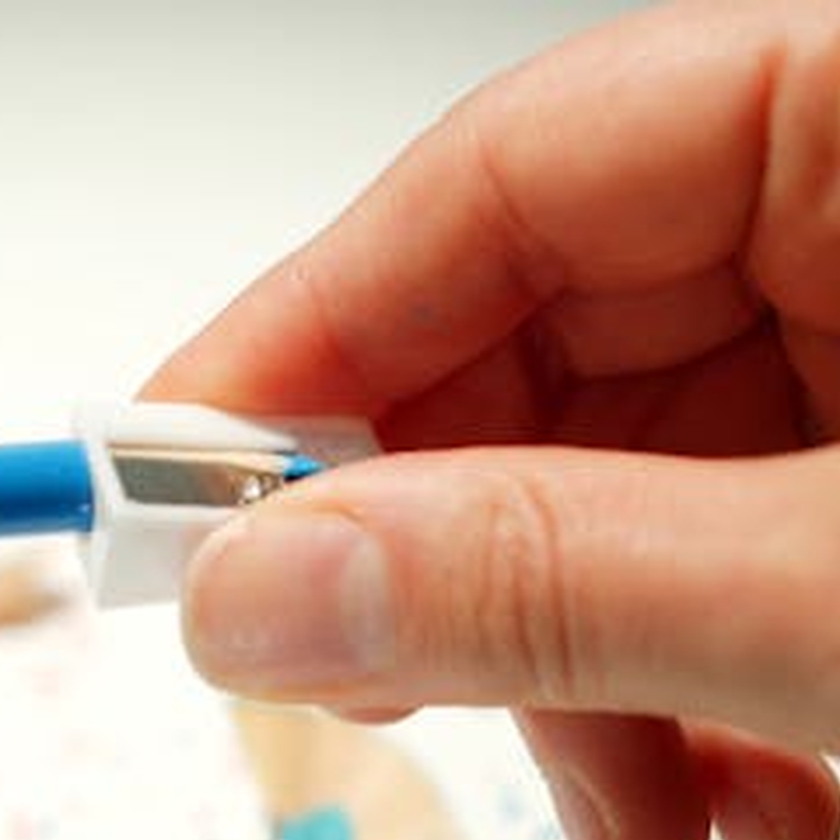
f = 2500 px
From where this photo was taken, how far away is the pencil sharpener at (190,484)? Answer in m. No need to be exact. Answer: 0.21
